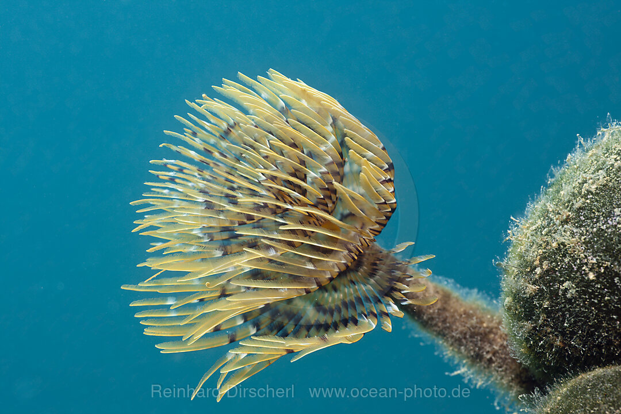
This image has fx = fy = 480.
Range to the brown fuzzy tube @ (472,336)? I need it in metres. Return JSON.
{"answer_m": 0.135}

